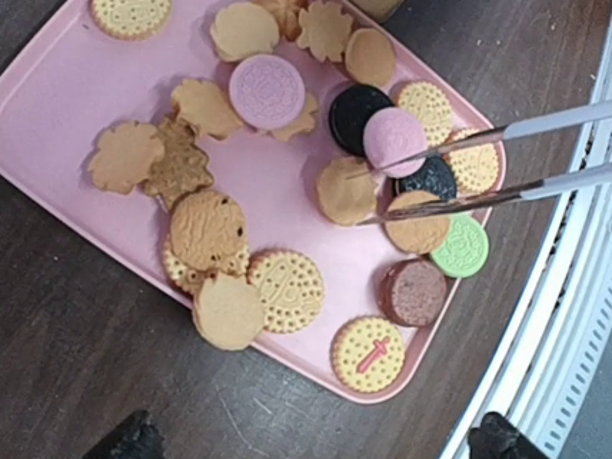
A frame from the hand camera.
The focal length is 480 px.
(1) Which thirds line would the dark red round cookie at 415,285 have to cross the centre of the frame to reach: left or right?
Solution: left
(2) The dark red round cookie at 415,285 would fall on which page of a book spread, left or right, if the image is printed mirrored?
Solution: left
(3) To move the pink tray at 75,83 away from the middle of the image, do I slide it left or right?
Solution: left
